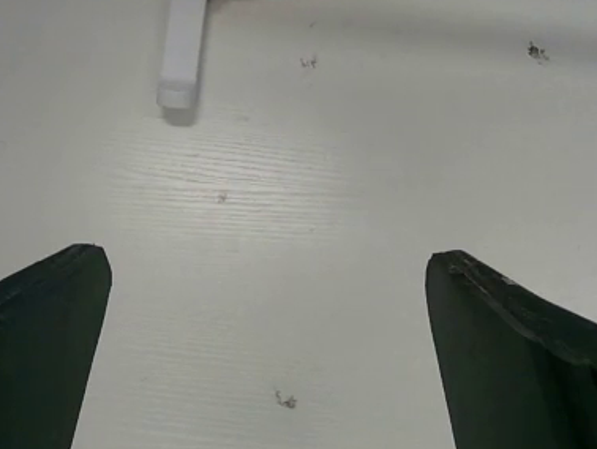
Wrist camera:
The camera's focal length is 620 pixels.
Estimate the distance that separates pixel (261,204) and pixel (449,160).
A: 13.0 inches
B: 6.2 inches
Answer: B
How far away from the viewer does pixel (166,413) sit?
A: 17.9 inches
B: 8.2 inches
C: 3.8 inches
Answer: A
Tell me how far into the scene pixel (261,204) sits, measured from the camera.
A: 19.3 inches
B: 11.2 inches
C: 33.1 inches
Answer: A
